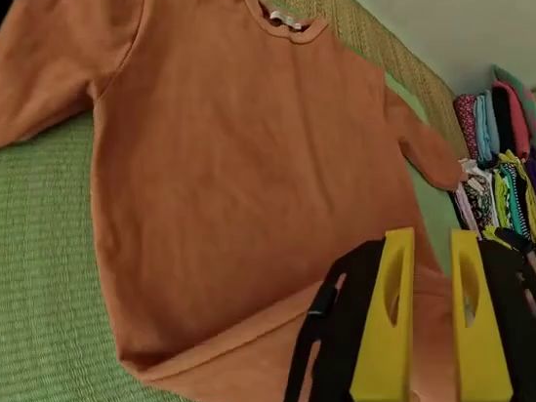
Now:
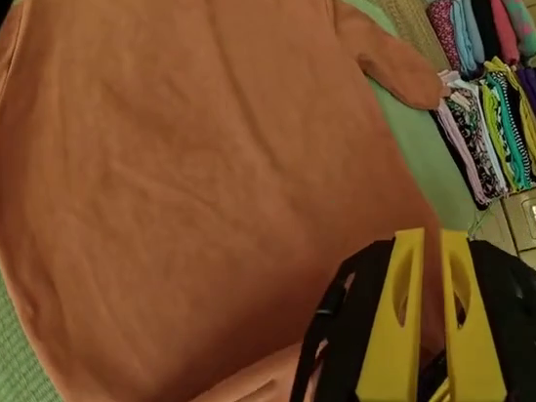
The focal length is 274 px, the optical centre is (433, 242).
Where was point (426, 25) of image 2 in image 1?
[452, 117]
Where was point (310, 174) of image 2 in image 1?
[355, 225]
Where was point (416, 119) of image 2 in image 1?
[437, 198]
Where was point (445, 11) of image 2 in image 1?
[469, 105]
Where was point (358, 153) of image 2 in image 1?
[391, 217]
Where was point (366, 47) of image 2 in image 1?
[405, 131]
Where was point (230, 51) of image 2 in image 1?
[307, 115]
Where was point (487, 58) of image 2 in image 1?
[502, 150]
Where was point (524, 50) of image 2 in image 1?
[535, 144]
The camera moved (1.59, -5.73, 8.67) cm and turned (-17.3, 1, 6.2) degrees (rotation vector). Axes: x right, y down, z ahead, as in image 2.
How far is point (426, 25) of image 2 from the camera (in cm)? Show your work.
Same point in image 1: (452, 117)
Lens distortion: too large to triangulate
Depth: about 94.2 cm
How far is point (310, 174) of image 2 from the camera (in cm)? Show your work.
Same point in image 1: (355, 225)
Lens distortion: too large to triangulate
Depth: about 35.6 cm
